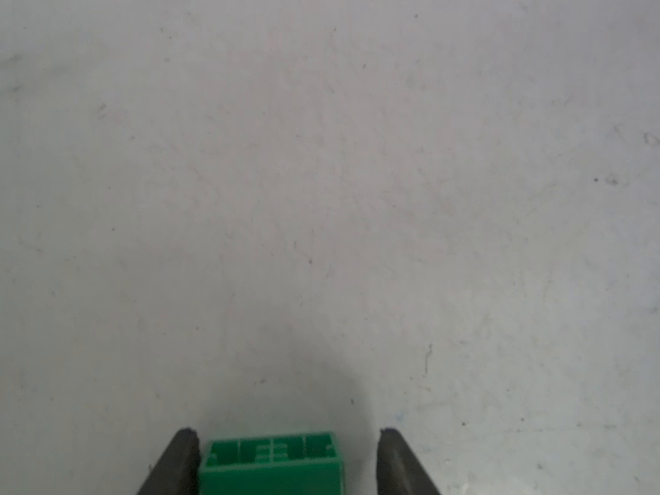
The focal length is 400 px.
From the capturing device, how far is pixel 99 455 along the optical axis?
0.095m

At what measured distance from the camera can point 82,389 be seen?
95mm

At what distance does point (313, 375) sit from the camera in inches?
4.09

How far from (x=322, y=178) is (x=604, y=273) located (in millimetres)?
78

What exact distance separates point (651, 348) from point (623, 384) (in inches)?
0.46

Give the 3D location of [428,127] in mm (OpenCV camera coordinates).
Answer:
(26, -31, 110)

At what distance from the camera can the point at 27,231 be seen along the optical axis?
3.67 inches

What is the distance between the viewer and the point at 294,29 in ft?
0.346

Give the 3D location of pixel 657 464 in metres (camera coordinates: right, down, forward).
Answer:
(0.082, 0.051, 0.116)

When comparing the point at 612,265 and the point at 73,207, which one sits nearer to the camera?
the point at 73,207

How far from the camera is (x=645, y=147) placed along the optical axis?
0.119 meters

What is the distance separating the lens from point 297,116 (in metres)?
0.105

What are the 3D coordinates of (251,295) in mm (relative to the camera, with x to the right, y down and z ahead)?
(-20, 11, 102)

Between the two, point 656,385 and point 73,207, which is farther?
point 656,385

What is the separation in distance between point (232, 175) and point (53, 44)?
5.8 cm

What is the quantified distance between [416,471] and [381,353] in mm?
27

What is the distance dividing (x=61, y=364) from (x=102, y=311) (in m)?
0.015

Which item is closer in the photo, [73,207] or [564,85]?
[73,207]

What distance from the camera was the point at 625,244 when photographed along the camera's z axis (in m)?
0.117

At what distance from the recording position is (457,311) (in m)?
0.110

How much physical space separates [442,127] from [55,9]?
108mm
